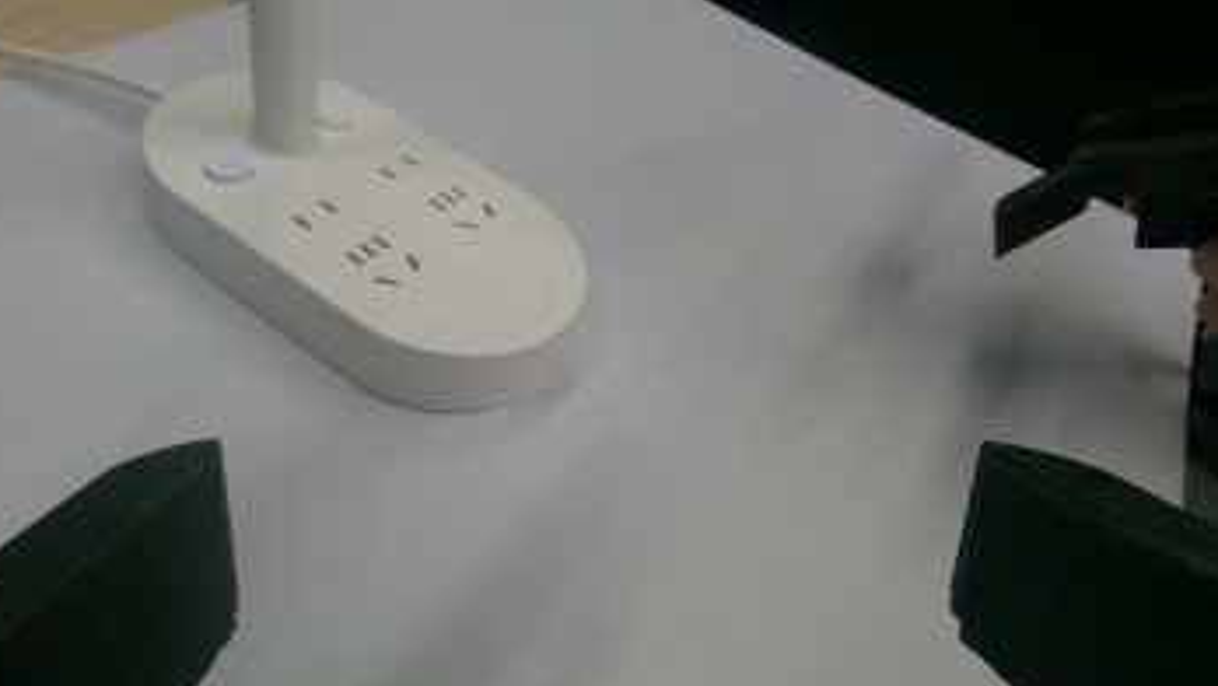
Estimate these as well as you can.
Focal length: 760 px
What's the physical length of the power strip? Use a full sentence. At full length, the power strip measures close to 17.6 cm.
